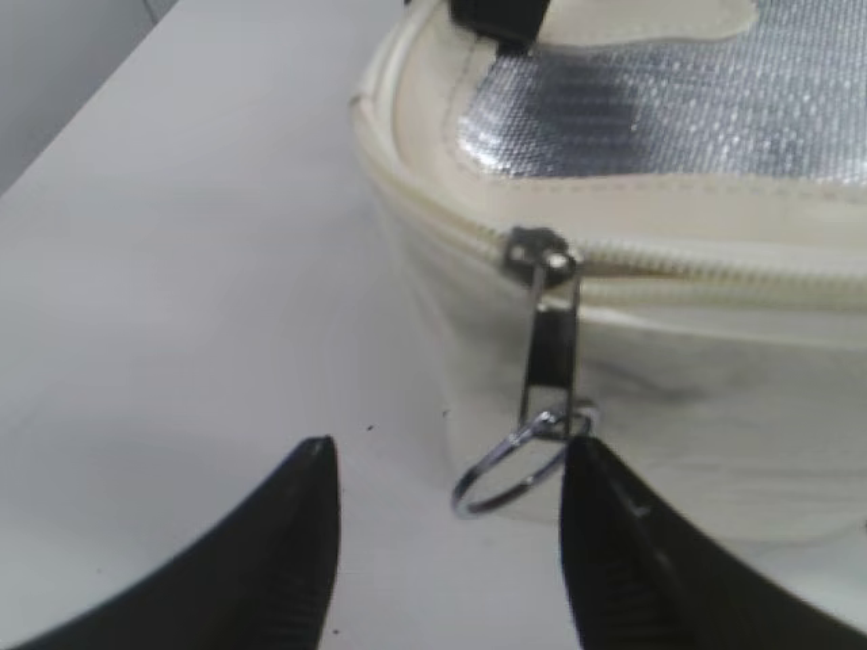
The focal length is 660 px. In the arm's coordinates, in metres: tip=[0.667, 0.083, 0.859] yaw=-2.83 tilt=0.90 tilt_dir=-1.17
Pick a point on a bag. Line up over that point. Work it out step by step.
Bag: pixel (640, 168)
Going straight down, the gripper lands at: (478, 571)
Gap right in the picture ~ 0.036 m
Gap up in the picture ~ 0.043 m
Picture right, in the arm's axes = (cos(yaw), sin(yaw)) = (cos(-2.83), sin(-2.83)) = (-0.952, -0.307)
Picture up, in the arm's axes = (-sin(yaw), cos(yaw)) = (0.307, -0.952)
Move = gap right * picture right + gap up * picture up = 0.036 * (-0.952, -0.307) + 0.043 * (0.307, -0.952) = (-0.021, -0.052) m
New position = tip + move = (0.667, 0.083) + (-0.021, -0.052) = (0.646, 0.031) m
Distance to move = sqrt((-0.021)**2 + (-0.052)**2) = 0.056 m
Lined up before the move (within 0.02 m)? 0.056 >= 0.02, so no
